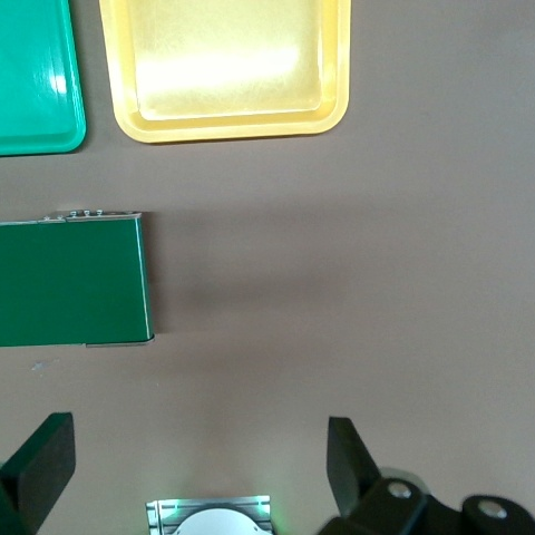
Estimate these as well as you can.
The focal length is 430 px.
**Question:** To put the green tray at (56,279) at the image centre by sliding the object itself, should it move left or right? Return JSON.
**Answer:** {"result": "right"}

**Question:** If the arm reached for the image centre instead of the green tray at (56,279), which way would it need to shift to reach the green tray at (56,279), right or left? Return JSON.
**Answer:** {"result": "left"}

